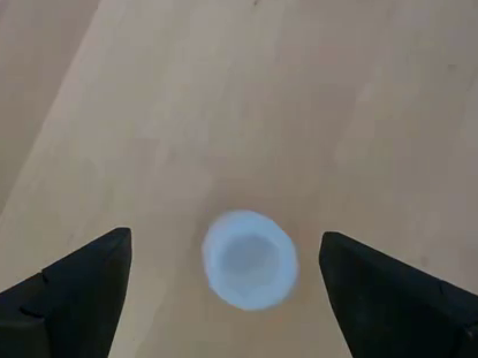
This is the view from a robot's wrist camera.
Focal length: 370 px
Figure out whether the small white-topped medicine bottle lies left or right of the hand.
right
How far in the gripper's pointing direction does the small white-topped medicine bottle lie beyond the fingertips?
6 cm
